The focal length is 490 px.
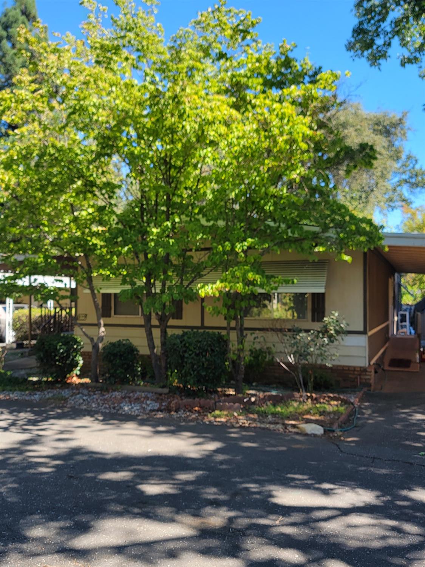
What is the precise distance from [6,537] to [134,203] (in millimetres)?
6412

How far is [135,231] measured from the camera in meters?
8.47

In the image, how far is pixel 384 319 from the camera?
15.3 m

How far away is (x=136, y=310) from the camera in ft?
40.5

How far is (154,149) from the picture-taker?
8266mm

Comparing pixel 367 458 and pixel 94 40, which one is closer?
pixel 367 458

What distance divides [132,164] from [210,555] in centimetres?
657

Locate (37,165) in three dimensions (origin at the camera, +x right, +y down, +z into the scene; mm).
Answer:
(-3069, -2071, 8562)

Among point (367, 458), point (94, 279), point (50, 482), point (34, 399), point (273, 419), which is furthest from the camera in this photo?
point (94, 279)

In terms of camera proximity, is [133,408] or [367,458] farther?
[133,408]

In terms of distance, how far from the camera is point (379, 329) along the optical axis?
13.4 metres

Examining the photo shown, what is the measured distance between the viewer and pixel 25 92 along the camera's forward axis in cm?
863

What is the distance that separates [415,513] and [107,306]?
9.89 m

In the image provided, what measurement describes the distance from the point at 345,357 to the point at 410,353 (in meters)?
6.39

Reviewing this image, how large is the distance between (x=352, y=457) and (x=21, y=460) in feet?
12.1

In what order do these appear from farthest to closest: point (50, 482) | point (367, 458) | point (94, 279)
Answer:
1. point (94, 279)
2. point (367, 458)
3. point (50, 482)

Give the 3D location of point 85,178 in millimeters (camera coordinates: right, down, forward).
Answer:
(-2272, -1876, 8734)

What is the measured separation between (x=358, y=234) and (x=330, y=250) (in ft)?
1.70

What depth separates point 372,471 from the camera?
5102 millimetres

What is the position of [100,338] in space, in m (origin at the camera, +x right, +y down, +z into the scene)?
(-2.33, 1.15, 10.17)

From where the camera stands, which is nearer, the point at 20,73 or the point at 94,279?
the point at 20,73

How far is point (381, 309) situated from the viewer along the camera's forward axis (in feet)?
46.7

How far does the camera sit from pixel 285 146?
24.6ft
